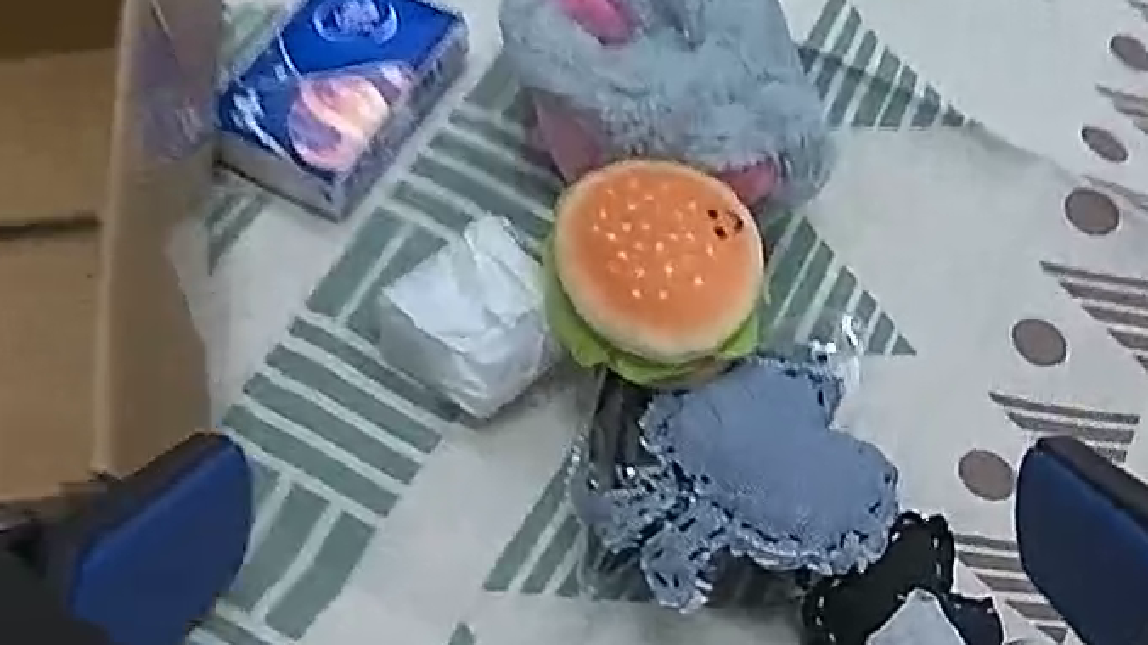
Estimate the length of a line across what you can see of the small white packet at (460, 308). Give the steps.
True span: about 4.3 cm
Opposite edges: (425, 260), (523, 394)
Span in the image = sqrt((523 - 425)^2 + (394 - 260)^2) = 166 px
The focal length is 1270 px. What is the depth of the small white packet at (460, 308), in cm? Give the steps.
Distance = focal length * true span / span in the image = 1270 * 4.3 / 166 = 32.9 cm
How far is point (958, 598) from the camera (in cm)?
29.9
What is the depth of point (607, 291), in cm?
28.9
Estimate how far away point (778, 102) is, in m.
0.326
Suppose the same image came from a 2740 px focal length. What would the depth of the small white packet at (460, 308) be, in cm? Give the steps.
Distance = focal length * true span / span in the image = 2740 * 4.3 / 166 = 71.0 cm
